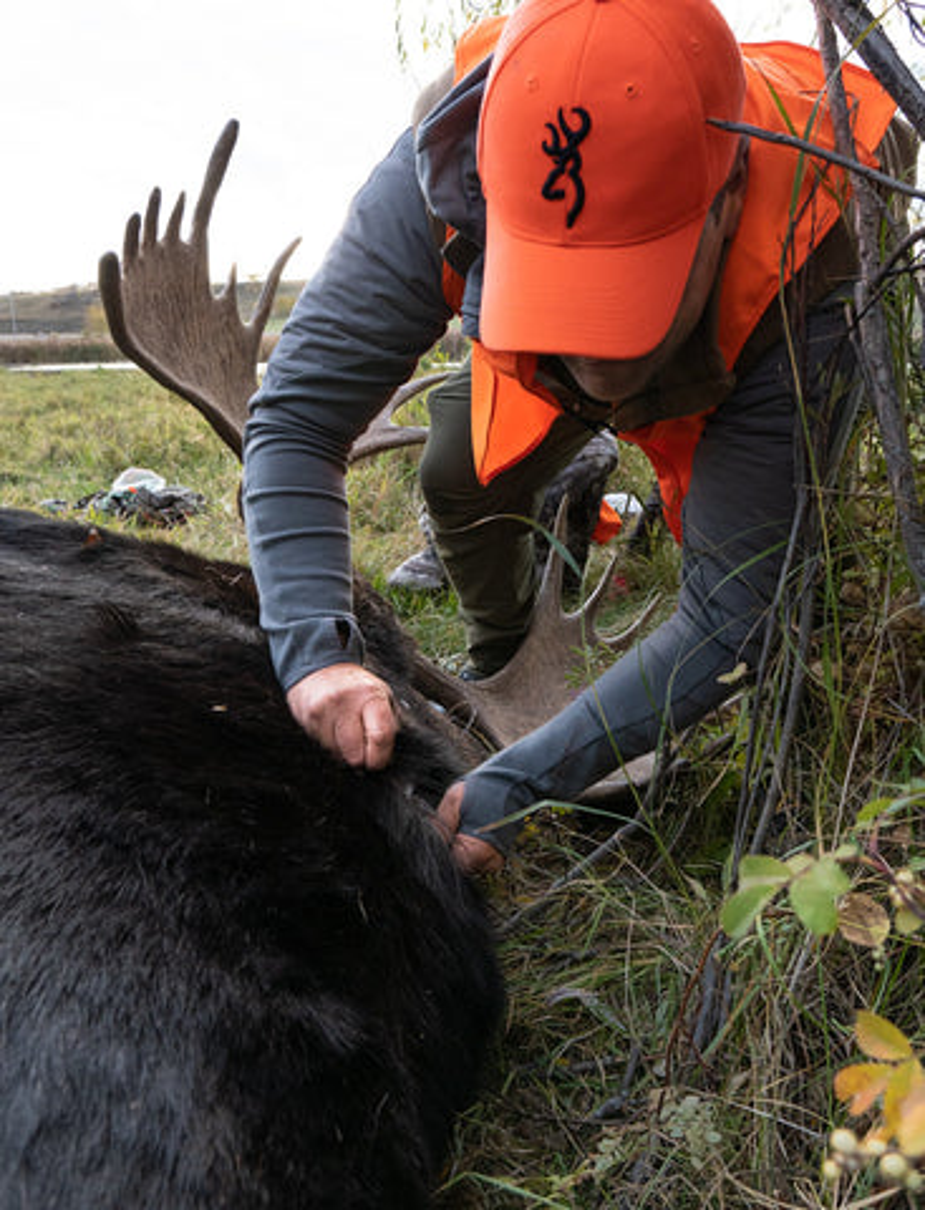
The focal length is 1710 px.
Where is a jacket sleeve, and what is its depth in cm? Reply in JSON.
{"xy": [331, 409], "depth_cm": 166.3}
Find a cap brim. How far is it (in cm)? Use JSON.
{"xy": [583, 293], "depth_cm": 139.6}
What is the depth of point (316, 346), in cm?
165.6
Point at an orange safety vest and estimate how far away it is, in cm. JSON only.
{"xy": [747, 255], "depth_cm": 148.9}
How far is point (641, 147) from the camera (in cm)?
136.3
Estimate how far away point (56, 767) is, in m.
1.28
